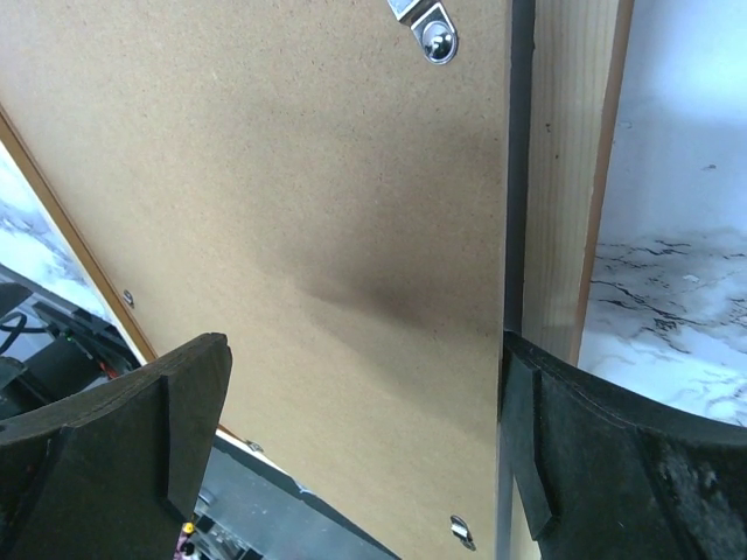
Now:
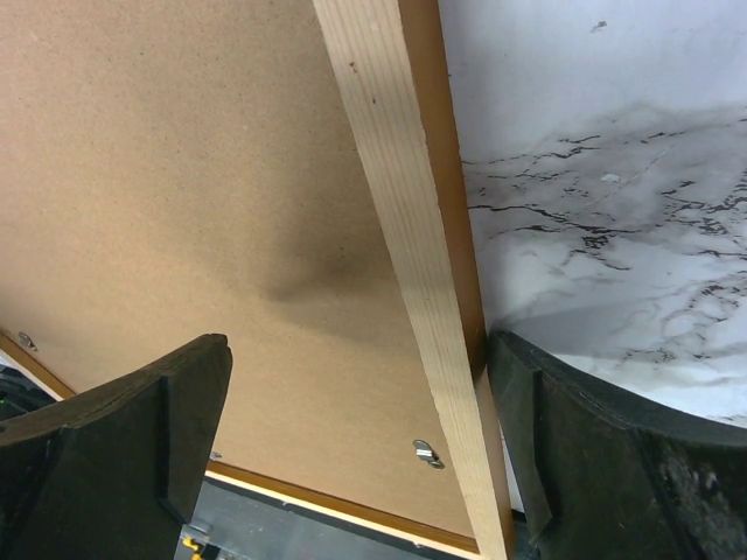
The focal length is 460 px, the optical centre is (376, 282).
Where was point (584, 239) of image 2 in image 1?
[655, 320]
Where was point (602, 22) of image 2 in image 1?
[713, 165]
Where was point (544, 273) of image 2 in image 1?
[613, 340]
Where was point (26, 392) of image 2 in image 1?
[91, 335]
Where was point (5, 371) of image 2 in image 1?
[78, 312]
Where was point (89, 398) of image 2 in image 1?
on the gripper
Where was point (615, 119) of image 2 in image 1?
[706, 236]
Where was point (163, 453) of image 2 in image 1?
on the gripper
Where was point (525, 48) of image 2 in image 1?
[646, 169]
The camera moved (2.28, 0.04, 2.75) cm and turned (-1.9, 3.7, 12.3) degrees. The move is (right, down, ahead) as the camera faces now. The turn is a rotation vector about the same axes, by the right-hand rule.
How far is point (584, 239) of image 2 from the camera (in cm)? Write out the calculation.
In image 1: (655, 320)
Lens distortion: small
With the camera's turn undone = (655, 320) rotated by (1.9, -3.7, -12.3) degrees = (616, 249)
Disparity in x = 616 - 584 = 32 px
Pixels from centre = 616 - 376 = 240 px
Depth = (focal length * move right - pixels from centre * move ahead) / disparity = (460 * 2.28 - 240 * 2.75) / 32 = (1048.8 - 660) / 32 = 388.8 / 32 = 12.2 cm
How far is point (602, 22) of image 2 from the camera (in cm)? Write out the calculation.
In image 1: (713, 165)
Lens distortion: small
With the camera's turn undone = (713, 165) rotated by (1.9, -3.7, -12.3) degrees = (640, 90)
Disparity in y = 90 - 22 = 68 px
Pixels from centre = 90 - 282 = -192 px
Depth = (focal length * move down - pixels from centre * move ahead) / disparity = (460 * 0.04 - (-192) * 2.75) / 68 = (18.4 - (-528)) / 68 = 546.4 / 68 = 8.0 cm
